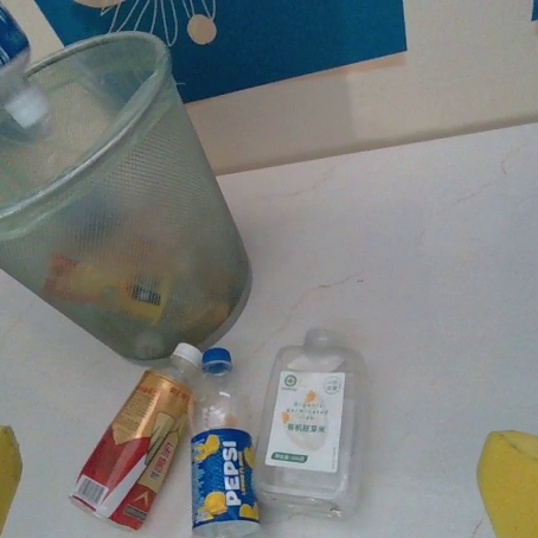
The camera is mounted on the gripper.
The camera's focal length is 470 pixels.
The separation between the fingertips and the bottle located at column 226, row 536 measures 31.3 cm.
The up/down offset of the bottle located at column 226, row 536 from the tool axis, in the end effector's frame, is 26.5 cm down.
